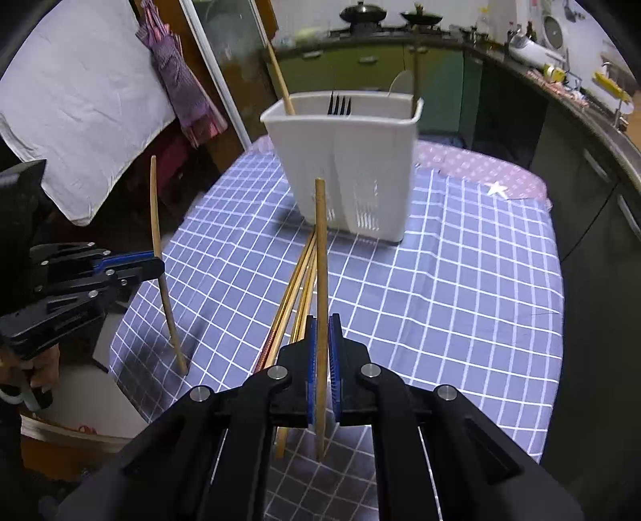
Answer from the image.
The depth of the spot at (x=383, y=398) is 6.4 cm.
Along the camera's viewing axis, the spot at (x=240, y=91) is 104.6 cm out.
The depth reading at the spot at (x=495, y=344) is 19.5 cm.
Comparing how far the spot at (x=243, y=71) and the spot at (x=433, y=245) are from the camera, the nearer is the spot at (x=433, y=245).
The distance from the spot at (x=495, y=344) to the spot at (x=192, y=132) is 147.9 cm.
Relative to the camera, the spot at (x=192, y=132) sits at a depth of 108.4 cm.
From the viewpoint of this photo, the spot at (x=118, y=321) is 123.3 cm away.
